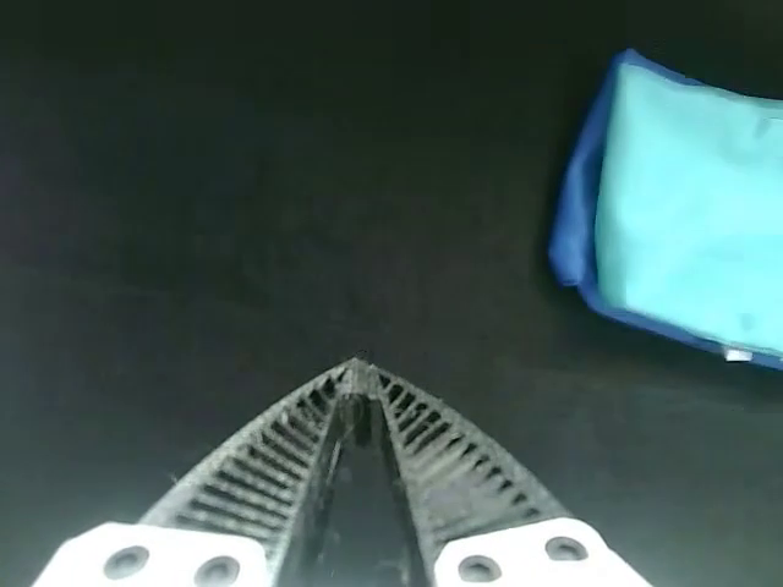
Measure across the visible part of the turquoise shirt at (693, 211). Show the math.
Real size ≈ 15.3 cm
Opposite edges: (653, 331), (733, 93)
Apparent size = √((733 - 653)² + (331 - 93)²) = 251 px
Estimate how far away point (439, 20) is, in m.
0.384
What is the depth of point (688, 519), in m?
0.301
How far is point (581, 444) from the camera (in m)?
0.311
